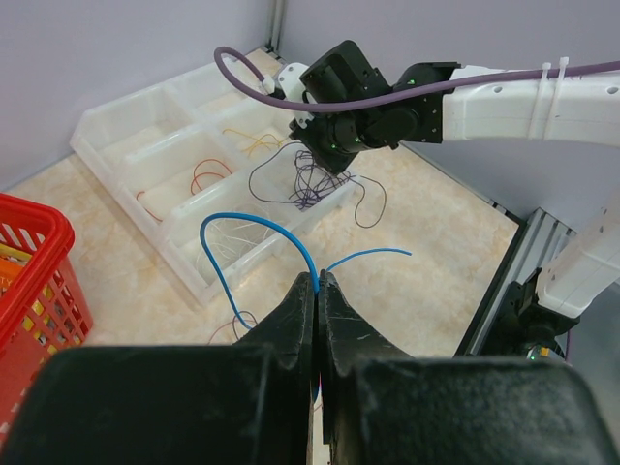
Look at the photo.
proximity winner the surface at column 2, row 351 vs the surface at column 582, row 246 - the surface at column 2, row 351
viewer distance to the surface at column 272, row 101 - 0.428 metres
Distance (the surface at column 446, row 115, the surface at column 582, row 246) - 0.224 metres
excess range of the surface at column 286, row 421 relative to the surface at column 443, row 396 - 0.025 metres
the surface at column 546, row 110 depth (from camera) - 0.327 metres
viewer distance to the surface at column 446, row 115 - 0.368 metres
